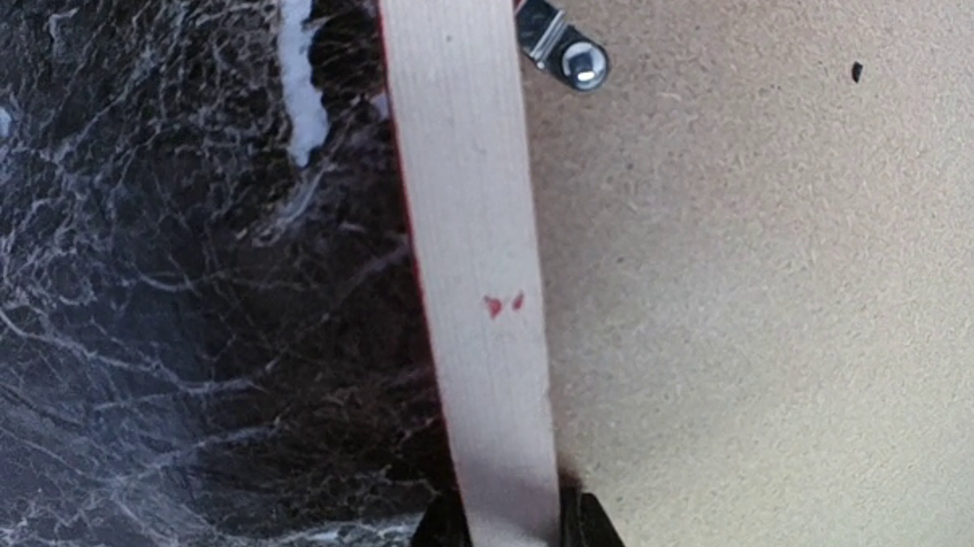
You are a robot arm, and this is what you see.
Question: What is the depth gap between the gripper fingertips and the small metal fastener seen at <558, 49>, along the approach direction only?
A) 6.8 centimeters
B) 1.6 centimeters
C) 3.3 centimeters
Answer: B

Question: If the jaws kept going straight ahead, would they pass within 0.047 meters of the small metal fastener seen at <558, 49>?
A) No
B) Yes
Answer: A

